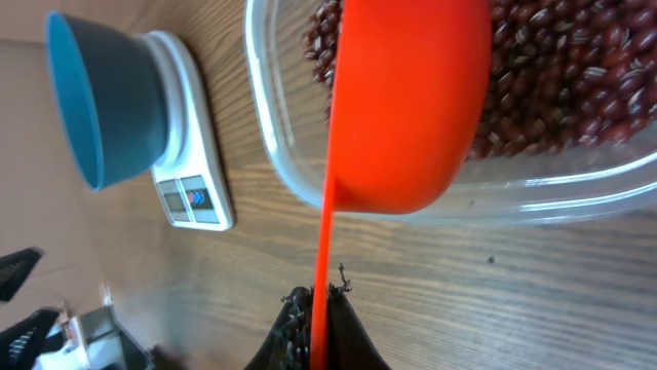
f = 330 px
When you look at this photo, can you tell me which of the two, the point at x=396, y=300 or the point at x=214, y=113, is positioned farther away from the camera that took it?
point at x=214, y=113

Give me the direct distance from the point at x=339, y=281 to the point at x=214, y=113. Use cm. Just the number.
20.7

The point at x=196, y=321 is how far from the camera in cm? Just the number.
49.8

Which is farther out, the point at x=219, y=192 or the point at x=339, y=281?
point at x=219, y=192

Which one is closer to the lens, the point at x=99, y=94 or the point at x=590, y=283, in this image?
point at x=590, y=283

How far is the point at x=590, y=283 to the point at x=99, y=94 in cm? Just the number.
33.4

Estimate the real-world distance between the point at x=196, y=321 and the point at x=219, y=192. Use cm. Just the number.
27.2

